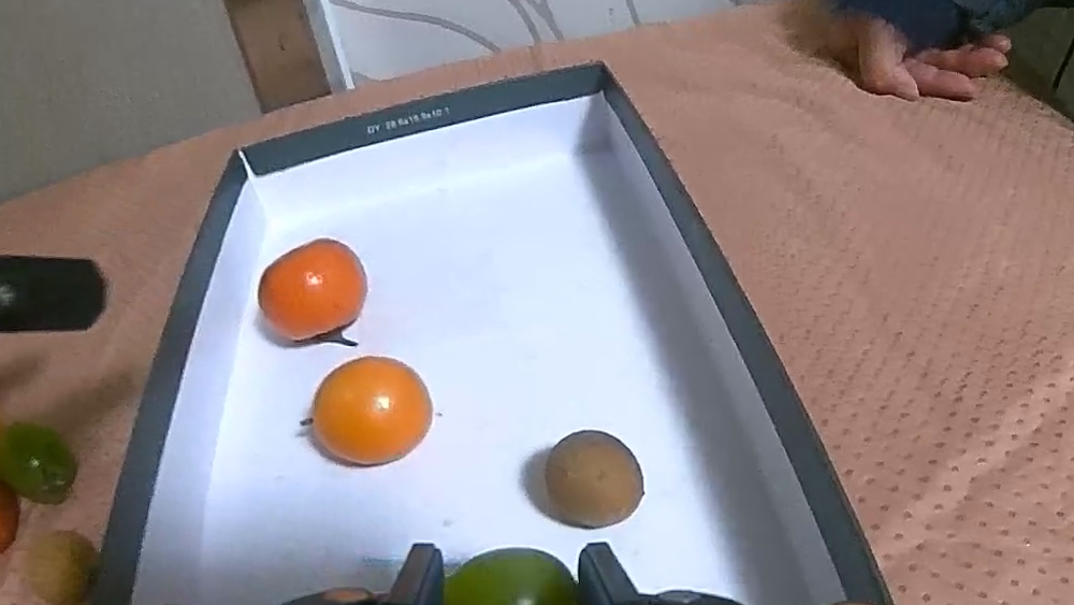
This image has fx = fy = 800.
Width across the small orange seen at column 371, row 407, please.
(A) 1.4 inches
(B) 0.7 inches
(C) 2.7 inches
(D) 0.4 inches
A

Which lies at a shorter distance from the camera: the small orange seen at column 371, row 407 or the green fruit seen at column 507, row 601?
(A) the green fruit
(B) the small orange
A

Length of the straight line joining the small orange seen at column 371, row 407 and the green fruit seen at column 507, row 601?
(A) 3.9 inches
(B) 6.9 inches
A

